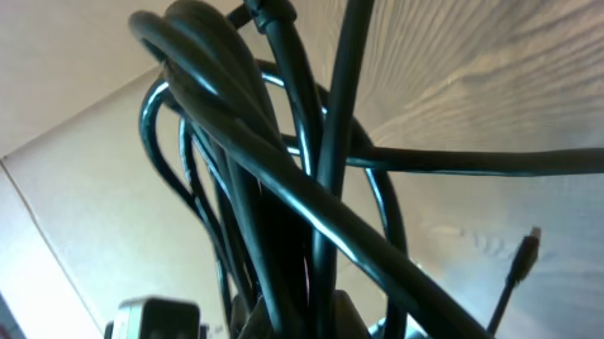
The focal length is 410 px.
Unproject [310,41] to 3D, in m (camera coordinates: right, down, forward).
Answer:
(0.013, -0.170, 0.539)

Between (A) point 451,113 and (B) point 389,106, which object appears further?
(B) point 389,106

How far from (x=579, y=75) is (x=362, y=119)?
369 millimetres

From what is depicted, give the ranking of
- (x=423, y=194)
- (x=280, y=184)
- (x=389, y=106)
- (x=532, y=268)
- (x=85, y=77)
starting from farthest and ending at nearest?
(x=85, y=77) > (x=423, y=194) > (x=389, y=106) > (x=532, y=268) > (x=280, y=184)

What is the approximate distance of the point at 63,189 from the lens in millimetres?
1001

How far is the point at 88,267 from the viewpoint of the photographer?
1.013m

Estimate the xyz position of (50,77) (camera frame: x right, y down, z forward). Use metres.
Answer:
(-0.423, -0.155, 0.702)

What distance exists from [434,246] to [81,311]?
0.863 meters

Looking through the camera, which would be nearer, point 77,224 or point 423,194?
point 423,194

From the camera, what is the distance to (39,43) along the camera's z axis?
60.7cm

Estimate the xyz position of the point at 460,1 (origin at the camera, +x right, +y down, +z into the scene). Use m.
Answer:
(0.090, -0.095, 0.225)

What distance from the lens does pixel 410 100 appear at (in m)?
0.368

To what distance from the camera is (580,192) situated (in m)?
0.232

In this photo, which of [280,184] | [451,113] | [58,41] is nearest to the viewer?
[280,184]

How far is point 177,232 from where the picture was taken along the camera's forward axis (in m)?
1.014

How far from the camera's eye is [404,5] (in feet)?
0.916

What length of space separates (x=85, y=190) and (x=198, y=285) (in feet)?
1.156

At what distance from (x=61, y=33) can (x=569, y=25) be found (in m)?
0.662

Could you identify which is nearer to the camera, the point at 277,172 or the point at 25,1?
the point at 277,172

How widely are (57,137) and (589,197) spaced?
3.509 ft

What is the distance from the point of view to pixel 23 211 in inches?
39.54

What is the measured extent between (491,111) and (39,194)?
105.4 cm

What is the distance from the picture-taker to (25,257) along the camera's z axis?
101.2 cm
